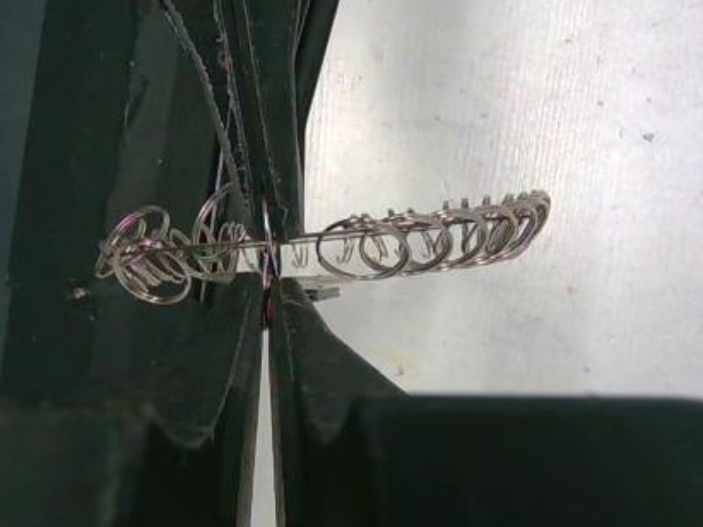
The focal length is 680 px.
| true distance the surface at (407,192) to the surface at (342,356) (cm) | 30.8 |
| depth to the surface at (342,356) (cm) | 9.8 |
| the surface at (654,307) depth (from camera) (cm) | 38.6 |
